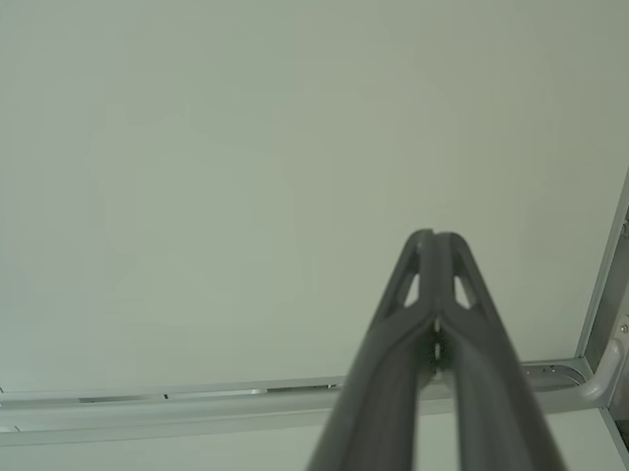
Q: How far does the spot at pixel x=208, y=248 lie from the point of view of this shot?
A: The depth is 83.2 cm.
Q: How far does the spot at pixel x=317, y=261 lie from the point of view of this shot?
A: The depth is 83.5 cm.
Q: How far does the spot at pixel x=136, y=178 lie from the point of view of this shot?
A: The depth is 76.9 cm.
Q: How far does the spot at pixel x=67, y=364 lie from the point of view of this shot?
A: The depth is 102.3 cm.
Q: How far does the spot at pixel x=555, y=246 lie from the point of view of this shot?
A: The depth is 78.1 cm.
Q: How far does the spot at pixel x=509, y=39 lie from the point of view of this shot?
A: The depth is 59.8 cm.
